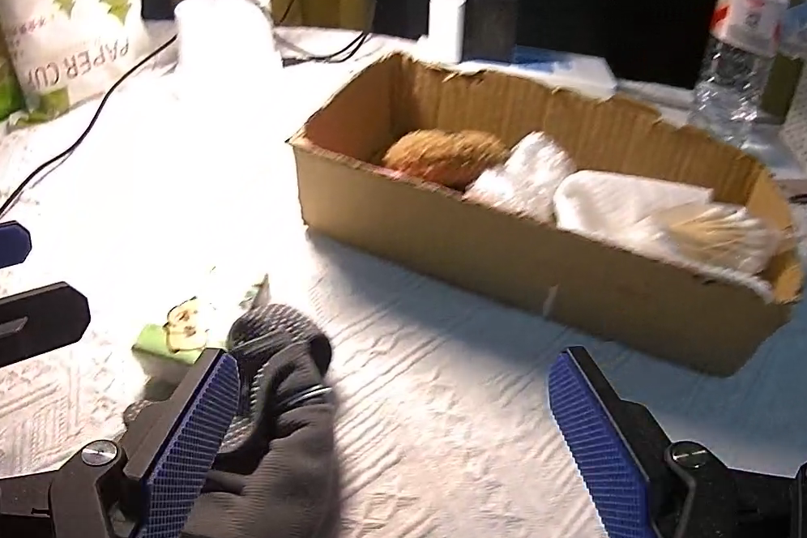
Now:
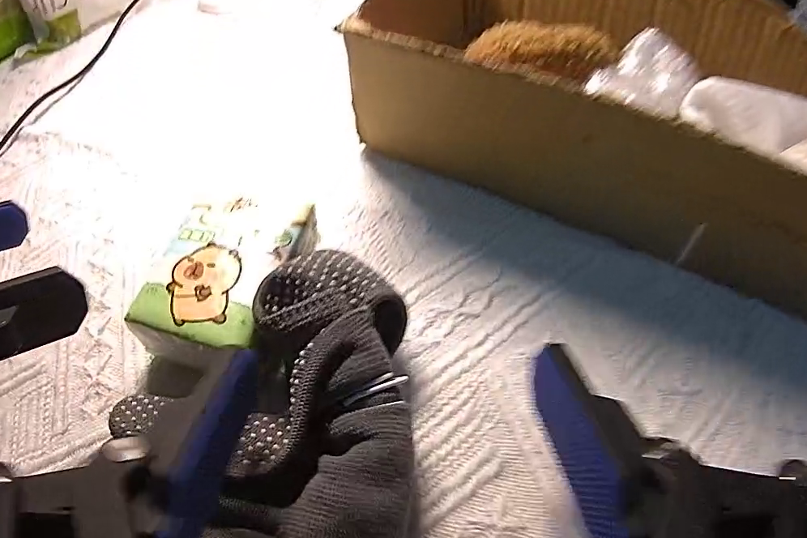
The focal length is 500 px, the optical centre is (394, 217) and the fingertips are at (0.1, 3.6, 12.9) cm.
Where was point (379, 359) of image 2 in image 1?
[312, 376]
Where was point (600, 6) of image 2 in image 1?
[500, 111]
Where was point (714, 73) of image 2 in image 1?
[587, 166]
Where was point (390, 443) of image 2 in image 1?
[319, 428]
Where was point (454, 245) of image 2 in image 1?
[370, 303]
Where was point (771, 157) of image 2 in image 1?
[597, 237]
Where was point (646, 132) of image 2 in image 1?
[506, 224]
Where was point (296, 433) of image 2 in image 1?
[255, 423]
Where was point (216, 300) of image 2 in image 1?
[200, 336]
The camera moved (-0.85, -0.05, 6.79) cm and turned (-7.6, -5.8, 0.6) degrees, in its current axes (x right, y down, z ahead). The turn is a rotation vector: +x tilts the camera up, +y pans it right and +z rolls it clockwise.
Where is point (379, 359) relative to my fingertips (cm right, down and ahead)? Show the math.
Same point in image 1: (312, 376)
Lens distortion: too large to triangulate
Depth by eye ~ 12.7 cm
Right of the camera = (x - centre x) * depth / focal length = (379 - 394) * 12.7 / 500 = -0.4 cm
Down from the camera = (y - centre y) * depth / focal length = (359 - 217) * 12.7 / 500 = 3.6 cm
From the fingertips = (right, down, depth) - fingertips = (-0.4, 3.6, 12.7) - (0.1, 3.6, 12.9) = (-0.5, 0.0, -0.2) cm
Would the fingertips close on that exact spot? yes
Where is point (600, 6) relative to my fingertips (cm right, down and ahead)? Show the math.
Same point in image 1: (500, 111)
Lens distortion: too large to triangulate
Depth by eye ~ 22.6 cm
Right of the camera ~ 10.7 cm
Down from the camera ~ -10.9 cm
From the fingertips = (right, down, depth) - fingertips = (10.7, -10.9, 22.6) - (0.1, 3.6, 12.9) = (10.6, -14.5, 9.7) cm
Would the fingertips close on that exact spot? no
